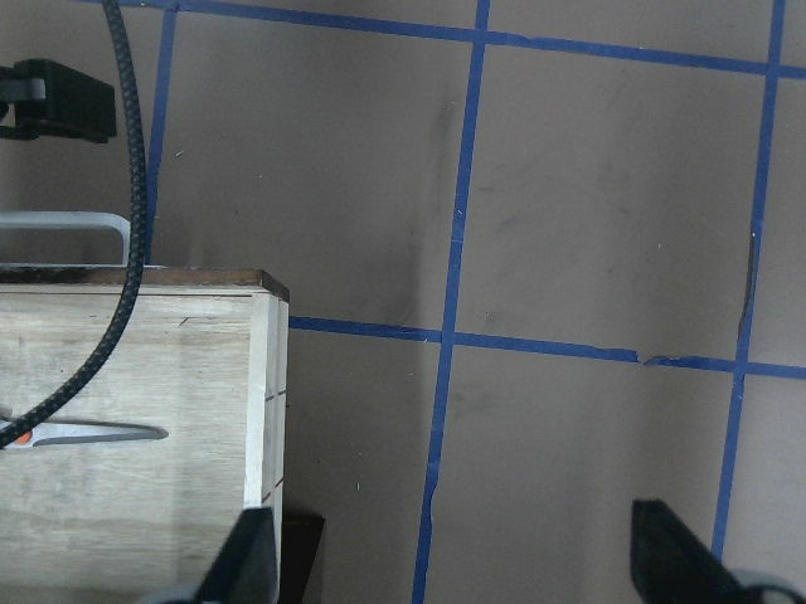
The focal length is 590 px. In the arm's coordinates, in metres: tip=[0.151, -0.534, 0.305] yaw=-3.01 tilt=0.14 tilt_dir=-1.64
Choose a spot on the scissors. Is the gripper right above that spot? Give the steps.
Scissors: pixel (52, 433)
Spot straight below the gripper: (414, 388)
Offset right in the picture ≈ -0.217 m
Offset up in the picture ≈ -0.008 m
Picture right, in the arm's axes = (cos(yaw), sin(yaw)) = (cos(-3.01), sin(-3.01)) = (-0.991, -0.131)
Picture up, in the arm's axes = (-sin(yaw), cos(yaw)) = (0.131, -0.991)
Move = offset right · picture right + offset up · picture up = -0.217 · (-0.991, -0.131) + (-0.008) · (0.131, -0.991) = (0.214, 0.036) m
Target = tip + move = (0.151, -0.534) + (0.214, 0.036) = (0.365, -0.498) m
Distance to move = √(0.214² + 0.036²) = 0.217 m
Lined up (within 0.02 m)? 0.217 ≥ 0.02, so no
